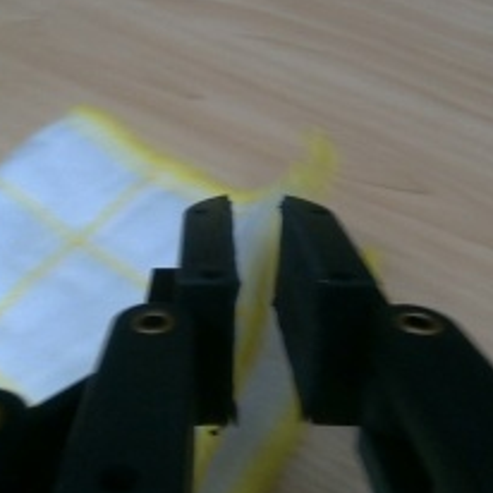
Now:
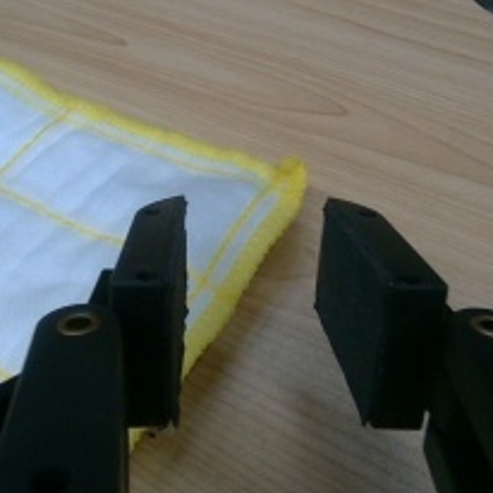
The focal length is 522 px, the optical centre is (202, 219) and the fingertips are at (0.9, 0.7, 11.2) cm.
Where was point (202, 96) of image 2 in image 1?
[282, 162]
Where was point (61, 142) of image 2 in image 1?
[150, 202]
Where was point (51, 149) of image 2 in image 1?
[140, 210]
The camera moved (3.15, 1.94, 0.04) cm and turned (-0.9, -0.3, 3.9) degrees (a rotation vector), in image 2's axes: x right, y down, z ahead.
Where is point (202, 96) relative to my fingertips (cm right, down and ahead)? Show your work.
Same point in image 1: (282, 162)
Lens distortion: small
With the camera's turn undone = (282, 162) rotated by (0.9, 0.3, -3.9) degrees = (281, 148)
Disparity in x = 281 − 202 = 79 px
Pixels from centre = 281 − 202 = 79 px
Depth = (focal length × move right − pixels from centre × move ahead) / disparity = (522 × 3.15 − 79 × 0.04) / 79 = (1644.3 − 3.16) / 79 = 1641.14 / 79 = 20.8 cm
Right of the camera = (x − centre x) × depth / focal length = (202 − 202) × 20.8 / 522 = 0.0 cm
Down from the camera = (y − centre y) × depth / focal length = (96 − 219) × 20.8 / 522 = -4.9 cm
From the fingertips = (right, down, depth) − fingertips = (0.0, -4.9, 20.8) − (0.9, 0.7, 11.2) = (-0.9, -5.6, 9.6) cm
Between the fingers? no
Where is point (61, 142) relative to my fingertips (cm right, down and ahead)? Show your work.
Same point in image 1: (150, 202)
Lens distortion: small
With the camera's turn undone = (150, 202) rotated by (0.9, 0.3, -3.9) degrees = (151, 197)
Disparity in x = 151 − 61 = 90 px
Pixels from centre = 151 − 202 = -51 px
Depth = (focal length × move right − pixels from centre × move ahead) / disparity = (522 × 3.15 − (-51) × 0.04) / 90 = (1644.3 − (-2.04)) / 90 = 1646.34 / 90 = 18.3 cm
Right of the camera = (x − centre x) × depth / focal length = (61 − 202) × 18.3 / 522 = -4.9 cm
Down from the camera = (y − centre y) × depth / focal length = (142 − 219) × 18.3 / 522 = -2.7 cm
From the fingertips = (right, down, depth) − fingertips = (-4.9, -2.7, 18.3) − (0.9, 0.7, 11.2) = (-5.8, -3.4, 7.1) cm
Between the fingers? no
